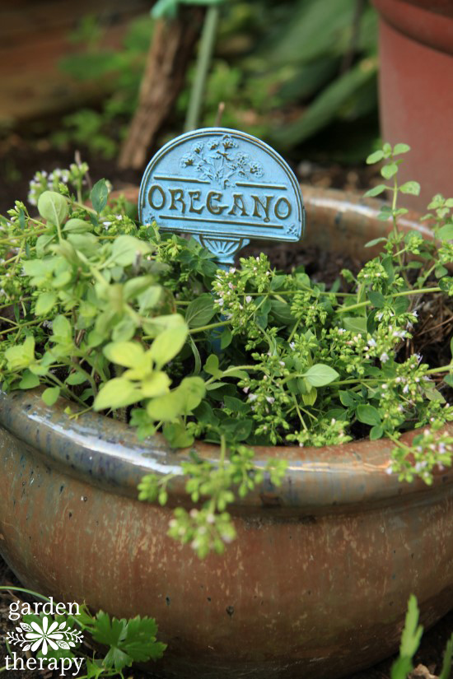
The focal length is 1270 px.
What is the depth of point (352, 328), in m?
0.675
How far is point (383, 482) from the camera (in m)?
0.596
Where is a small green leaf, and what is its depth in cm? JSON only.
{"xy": [117, 394], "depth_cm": 55.5}
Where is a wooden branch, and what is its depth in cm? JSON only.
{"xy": [161, 82], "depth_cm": 120.4}
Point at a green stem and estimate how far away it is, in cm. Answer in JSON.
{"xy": [203, 68], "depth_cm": 116.9}
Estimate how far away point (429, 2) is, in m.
0.869
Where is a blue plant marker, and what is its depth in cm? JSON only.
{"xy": [222, 192], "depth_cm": 67.0}
